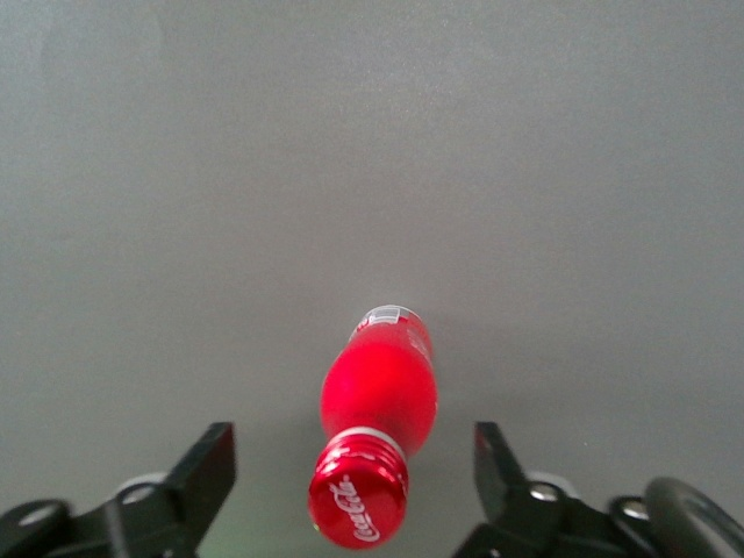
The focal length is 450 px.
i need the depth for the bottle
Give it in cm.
Approx. 15.2 centimetres.
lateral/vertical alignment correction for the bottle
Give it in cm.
Right 1.0 centimetres, up 1.4 centimetres.
